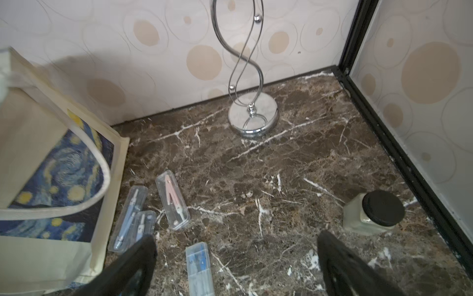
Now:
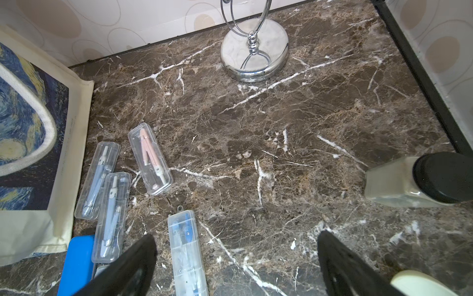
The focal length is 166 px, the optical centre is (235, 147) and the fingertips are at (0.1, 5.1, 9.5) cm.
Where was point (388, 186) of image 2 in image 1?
[354, 217]
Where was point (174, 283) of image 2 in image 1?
out of view
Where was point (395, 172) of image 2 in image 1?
[356, 206]
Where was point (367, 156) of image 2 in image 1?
[343, 194]
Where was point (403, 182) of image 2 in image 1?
[360, 212]
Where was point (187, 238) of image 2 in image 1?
[201, 266]
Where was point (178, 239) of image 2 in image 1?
[194, 268]
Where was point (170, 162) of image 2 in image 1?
[187, 202]
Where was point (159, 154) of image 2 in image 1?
[179, 195]
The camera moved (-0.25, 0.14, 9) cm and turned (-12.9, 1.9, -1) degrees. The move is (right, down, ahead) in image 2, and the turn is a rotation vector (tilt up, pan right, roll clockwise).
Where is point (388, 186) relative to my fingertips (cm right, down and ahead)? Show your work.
In image 1: (354, 217)
Lens distortion: small
Corrected for the turn = (354, 217) rotated by (12.9, -1.9, 1) degrees = (338, 177)
Disparity in x = 338 - 388 = -50 px
Pixels from centre = 338 - 235 = 103 px
Depth = (focal length * move right - pixels from centre * move ahead) / disparity = (166 * (-0.25) - 103 * 9) / (-50) = (-41.5 - 927) / (-50) = -968.5 / (-50) = 19.4 cm
Right of the camera ≈ 17.9 cm
Down from the camera ≈ 4.3 cm
From the fingertips = (right, down, depth) - fingertips = (17.9, 4.3, 19.4) - (0.1, 5.1, 9.5) = (17.8, -0.8, 9.9) cm
Between the fingers? no
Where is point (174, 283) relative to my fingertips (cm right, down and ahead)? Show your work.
In image 1: out of view, so can't triangulate
Estimated depth ≈ 25.6 cm
Right of the camera ≈ -9.5 cm
Down from the camera ≈ 19.7 cm
From the fingertips = (right, down, depth) - fingertips = (-9.5, 19.7, 25.6) - (0.1, 5.1, 9.5) = (-9.6, 14.6, 16.1) cm
Between the fingers? no
